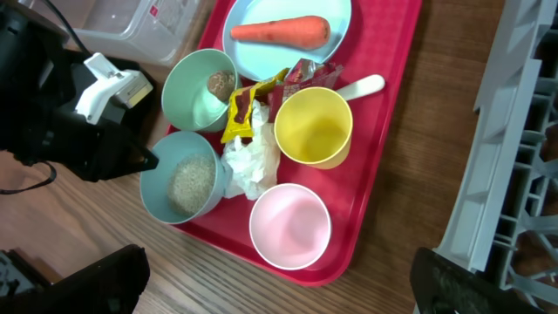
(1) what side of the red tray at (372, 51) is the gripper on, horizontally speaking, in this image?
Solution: left
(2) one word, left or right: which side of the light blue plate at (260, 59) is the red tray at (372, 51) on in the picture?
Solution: right
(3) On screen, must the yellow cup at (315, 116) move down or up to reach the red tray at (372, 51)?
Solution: up
